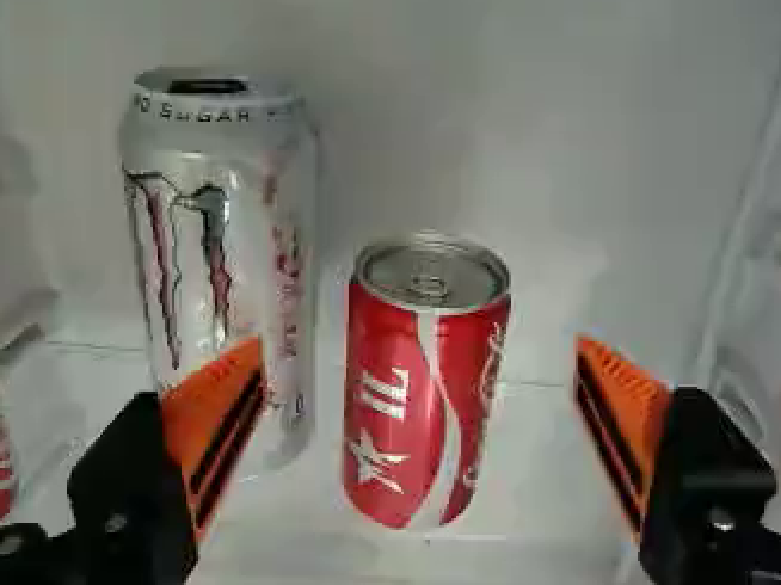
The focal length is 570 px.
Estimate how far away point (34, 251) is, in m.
0.295
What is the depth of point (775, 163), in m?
0.272
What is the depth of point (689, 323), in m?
0.311
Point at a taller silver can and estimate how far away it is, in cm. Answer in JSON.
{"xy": [218, 144], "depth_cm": 17.1}
